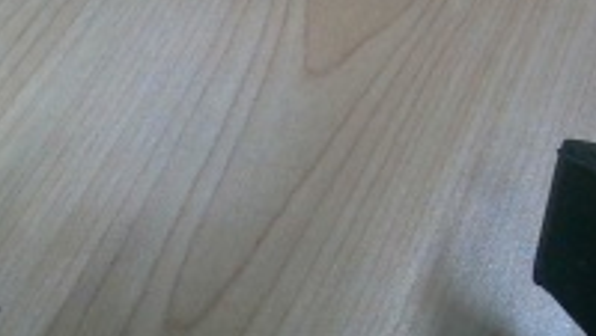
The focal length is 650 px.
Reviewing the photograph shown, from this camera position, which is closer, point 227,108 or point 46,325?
point 46,325

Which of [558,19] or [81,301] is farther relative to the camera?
[558,19]

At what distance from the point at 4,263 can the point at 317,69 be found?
7.3 centimetres

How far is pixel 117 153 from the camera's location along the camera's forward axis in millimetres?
124

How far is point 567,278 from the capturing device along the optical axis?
0.092m

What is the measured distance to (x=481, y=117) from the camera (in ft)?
0.436

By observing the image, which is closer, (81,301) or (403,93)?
(81,301)

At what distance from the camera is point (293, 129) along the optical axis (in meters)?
0.129

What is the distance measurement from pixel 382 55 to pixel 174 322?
2.75 inches

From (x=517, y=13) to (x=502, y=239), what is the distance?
54 mm

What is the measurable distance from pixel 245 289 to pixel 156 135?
0.036m

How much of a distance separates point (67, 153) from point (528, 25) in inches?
3.94

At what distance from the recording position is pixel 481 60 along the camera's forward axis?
140 millimetres

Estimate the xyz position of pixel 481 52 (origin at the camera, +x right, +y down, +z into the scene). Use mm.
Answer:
(37, -24, 141)

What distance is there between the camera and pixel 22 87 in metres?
0.130

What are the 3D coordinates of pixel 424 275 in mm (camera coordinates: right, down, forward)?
(21, 18, 117)

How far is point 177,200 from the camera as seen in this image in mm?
120

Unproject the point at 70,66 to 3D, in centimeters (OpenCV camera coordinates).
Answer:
(-4.9, -2.2, 13.3)

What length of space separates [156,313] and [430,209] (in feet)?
0.172

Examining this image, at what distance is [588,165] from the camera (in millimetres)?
87

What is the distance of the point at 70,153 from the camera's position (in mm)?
123
